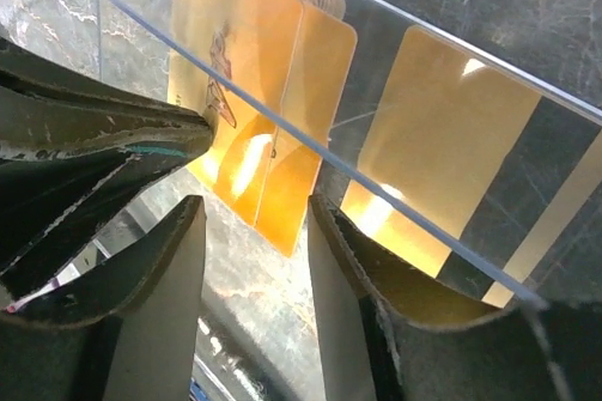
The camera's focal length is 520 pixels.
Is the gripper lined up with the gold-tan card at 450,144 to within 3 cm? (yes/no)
No.

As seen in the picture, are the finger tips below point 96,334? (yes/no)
No.

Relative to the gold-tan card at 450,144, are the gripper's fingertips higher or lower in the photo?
Lower.

